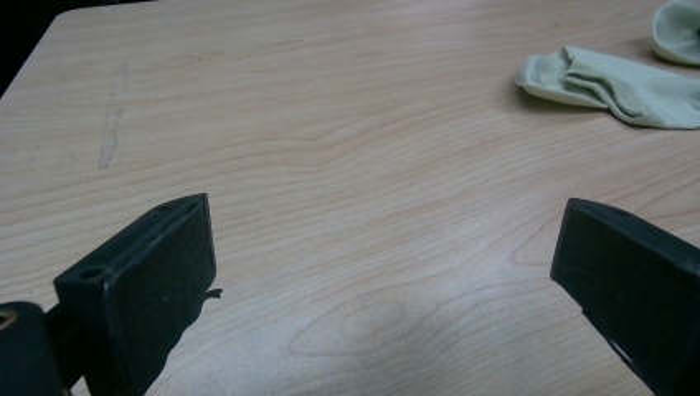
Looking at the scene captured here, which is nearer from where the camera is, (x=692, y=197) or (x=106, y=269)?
(x=106, y=269)

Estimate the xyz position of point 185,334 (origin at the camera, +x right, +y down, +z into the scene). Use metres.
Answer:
(-0.061, 0.050, 0.132)

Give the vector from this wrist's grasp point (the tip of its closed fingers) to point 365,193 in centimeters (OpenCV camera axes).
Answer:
(-0.2, -1.0, 7.2)

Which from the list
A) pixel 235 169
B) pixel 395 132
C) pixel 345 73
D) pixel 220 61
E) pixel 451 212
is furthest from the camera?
pixel 220 61

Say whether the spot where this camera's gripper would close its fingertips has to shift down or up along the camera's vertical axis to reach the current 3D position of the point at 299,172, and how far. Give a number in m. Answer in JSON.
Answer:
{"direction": "up", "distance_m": 0.022}

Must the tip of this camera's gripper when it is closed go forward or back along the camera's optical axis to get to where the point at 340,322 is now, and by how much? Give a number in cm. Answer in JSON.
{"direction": "forward", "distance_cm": 2.1}

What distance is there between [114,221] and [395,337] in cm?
14.5

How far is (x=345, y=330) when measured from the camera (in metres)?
0.132

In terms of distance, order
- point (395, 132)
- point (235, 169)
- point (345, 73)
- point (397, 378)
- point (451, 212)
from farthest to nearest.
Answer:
point (345, 73) > point (395, 132) > point (235, 169) > point (451, 212) > point (397, 378)

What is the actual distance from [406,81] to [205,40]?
211 millimetres

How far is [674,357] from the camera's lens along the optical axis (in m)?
0.063

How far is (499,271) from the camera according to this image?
0.149 m

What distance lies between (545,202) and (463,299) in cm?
7.6

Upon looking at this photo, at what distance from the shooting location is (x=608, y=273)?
7.6 centimetres

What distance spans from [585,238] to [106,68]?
37.0cm

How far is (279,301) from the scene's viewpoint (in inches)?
5.58

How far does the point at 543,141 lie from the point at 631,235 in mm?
162

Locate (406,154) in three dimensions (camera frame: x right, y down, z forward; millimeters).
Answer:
(33, -26, 209)

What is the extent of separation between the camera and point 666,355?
64 mm

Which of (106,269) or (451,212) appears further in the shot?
(451,212)

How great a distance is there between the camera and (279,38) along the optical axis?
1.145ft

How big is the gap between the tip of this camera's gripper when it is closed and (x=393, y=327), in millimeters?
45

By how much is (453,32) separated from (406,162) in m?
0.218

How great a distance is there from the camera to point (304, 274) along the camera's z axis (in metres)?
0.150

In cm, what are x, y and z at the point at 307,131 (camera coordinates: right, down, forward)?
(-2.7, -4.3, 22.8)

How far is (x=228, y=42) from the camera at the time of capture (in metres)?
0.347

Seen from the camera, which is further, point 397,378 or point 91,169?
point 91,169
